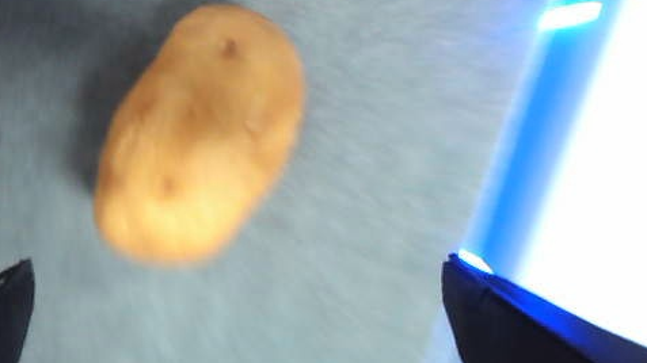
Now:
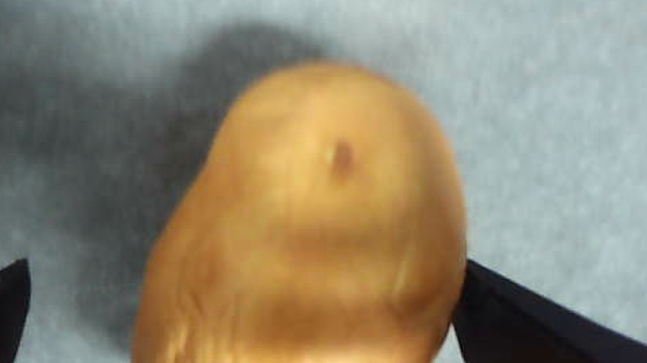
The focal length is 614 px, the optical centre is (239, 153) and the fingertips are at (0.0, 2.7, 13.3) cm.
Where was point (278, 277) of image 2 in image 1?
[187, 106]
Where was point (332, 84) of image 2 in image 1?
[232, 10]
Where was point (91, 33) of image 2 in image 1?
out of view
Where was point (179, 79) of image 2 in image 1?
[146, 13]
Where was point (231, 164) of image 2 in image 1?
[170, 46]
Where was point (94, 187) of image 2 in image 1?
[84, 76]
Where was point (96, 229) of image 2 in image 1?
[83, 104]
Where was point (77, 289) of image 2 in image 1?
[67, 141]
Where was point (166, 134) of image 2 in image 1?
[134, 47]
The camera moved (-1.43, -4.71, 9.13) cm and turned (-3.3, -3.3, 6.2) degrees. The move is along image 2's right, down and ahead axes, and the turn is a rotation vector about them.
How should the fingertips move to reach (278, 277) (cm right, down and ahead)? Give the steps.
Match in image 1: (187, 106)
Lens distortion: small
With the camera's turn undone = (187, 106) rotated by (3.3, 3.3, -6.2) degrees = (216, 75)
Parallax in y = 75 - 277 = -202 px
Pixels from centre = 75 - 153 = -78 px
Depth = (focal length * move down - pixels from centre * move ahead) / parallax = (614 * (-4.71) - (-78) * 9.13) / (-202) = (-2891.94 - (-712.14)) / (-202) = -2179.8 / (-202) = 10.8 cm
Right of the camera = (x - centre x) * depth / focal length = (278 - 239) * 10.8 / 614 = 0.7 cm
Down from the camera = (y - centre y) * depth / focal length = (277 - 153) * 10.8 / 614 = 2.2 cm
From the fingertips = (right, down, depth) - fingertips = (0.7, 2.2, 10.8) - (0.0, 2.7, 13.3) = (0.7, -0.5, -2.5) cm
Would the fingertips close on that exact spot? maybe
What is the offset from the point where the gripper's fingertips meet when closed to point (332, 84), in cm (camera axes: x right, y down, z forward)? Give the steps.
Match in image 1: (232, 10)
Lens distortion: small
With the camera's turn undone = (232, 10) rotated by (3.3, 3.3, -6.2) degrees = (250, -28)
Parallax in y = -28 - 84 = -112 px
Pixels from centre = -28 - 153 = -181 px
Depth = (focal length * move down - pixels from centre * move ahead) / parallax = (614 * (-4.71) - (-181) * 9.13) / (-112) = (-2891.94 - (-1652.53)) / (-112) = -1239.41 / (-112) = 11.1 cm
Right of the camera = (x - centre x) * depth / focal length = (332 - 239) * 11.1 / 614 = 1.7 cm
Down from the camera = (y - centre y) * depth / focal length = (84 - 153) * 11.1 / 614 = -1.2 cm
From the fingertips = (right, down, depth) - fingertips = (1.7, -1.2, 11.1) - (0.0, 2.7, 13.3) = (1.7, -3.9, -2.2) cm
Would the fingertips close on that exact spot? no
